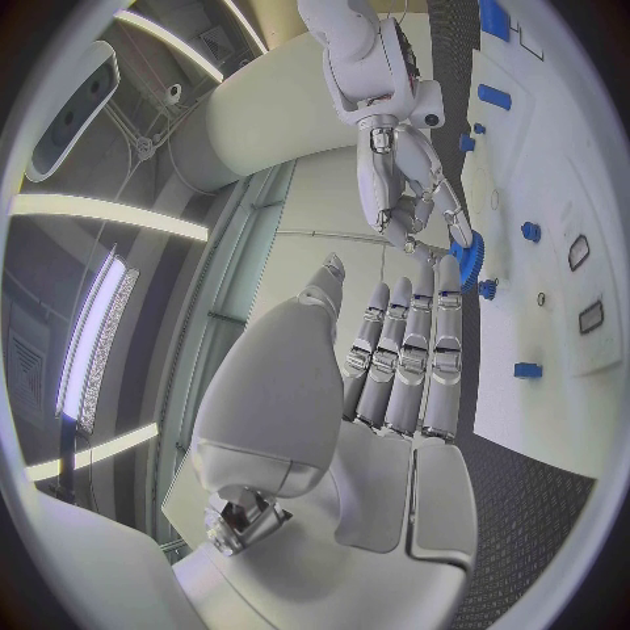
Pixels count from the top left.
- the spot at [445, 244] distance to camera: 0.99 m
- the spot at [231, 181] camera distance: 1.63 m
- measured depth of the spot at [217, 349]: 1.88 m
